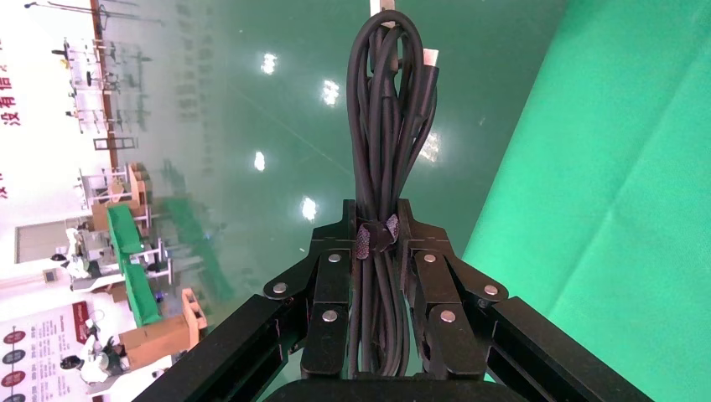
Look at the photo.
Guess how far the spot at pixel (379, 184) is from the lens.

15.4 cm

